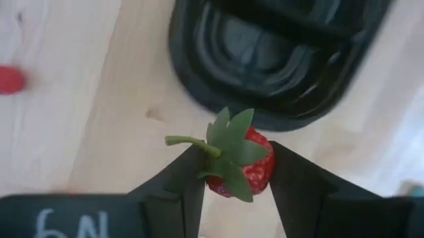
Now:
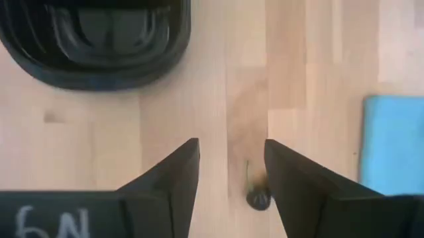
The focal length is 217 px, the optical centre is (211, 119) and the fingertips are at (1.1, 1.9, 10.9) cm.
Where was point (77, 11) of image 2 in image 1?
[227, 18]
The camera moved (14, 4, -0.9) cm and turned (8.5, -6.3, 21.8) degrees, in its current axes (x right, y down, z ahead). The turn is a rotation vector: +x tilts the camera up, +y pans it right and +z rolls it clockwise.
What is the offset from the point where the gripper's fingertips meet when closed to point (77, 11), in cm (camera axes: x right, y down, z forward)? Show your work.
Same point in image 1: (227, 18)
Lens distortion: small
Without the rotation = (227, 18) rotated by (-8.5, 6.3, -21.8) degrees = (218, 51)
Parallax in x = 218 - 77 = 141 px
Pixels from centre = 218 - 211 = 7 px
Depth = (focal length * move right - pixels from centre * move ahead) / parallax = (217 * 14 - 7 * (-0.9)) / 141 = (3038 - (-6.3)) / 141 = 3044.3 / 141 = 21.6 cm
Right of the camera: about -13.5 cm
Down from the camera: about -10.9 cm
From the fingertips = (right, down, depth) - fingertips = (-13.5, -10.9, 21.6) - (1.1, 1.9, 10.9) = (-14.6, -12.8, 10.7) cm
Between the fingers? no
